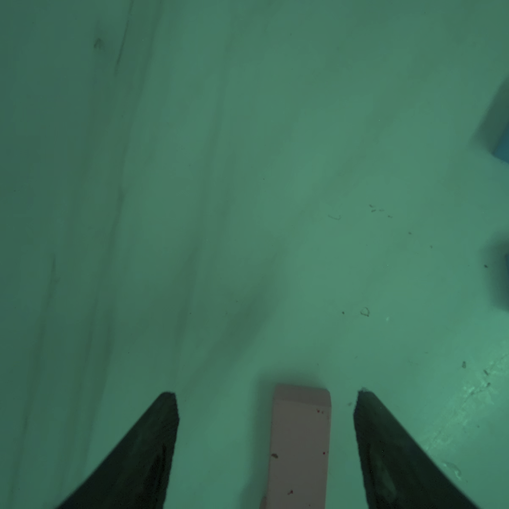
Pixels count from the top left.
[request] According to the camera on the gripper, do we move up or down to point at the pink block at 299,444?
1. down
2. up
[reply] 1
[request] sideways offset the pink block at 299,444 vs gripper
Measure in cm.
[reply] Right 1.6 centimeters.
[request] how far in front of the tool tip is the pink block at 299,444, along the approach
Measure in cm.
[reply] 2.1 centimeters.
